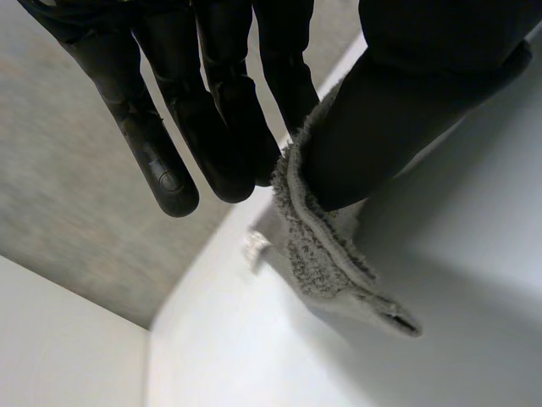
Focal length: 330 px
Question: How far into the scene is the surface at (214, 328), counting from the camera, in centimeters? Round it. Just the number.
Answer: 42

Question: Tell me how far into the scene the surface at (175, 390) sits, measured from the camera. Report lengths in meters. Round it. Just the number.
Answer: 0.41

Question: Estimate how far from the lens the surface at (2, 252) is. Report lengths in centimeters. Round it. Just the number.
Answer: 56

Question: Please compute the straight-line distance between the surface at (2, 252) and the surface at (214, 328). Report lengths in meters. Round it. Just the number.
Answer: 0.41

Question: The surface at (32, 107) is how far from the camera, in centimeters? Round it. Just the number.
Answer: 54

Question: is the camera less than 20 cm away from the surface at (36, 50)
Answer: No

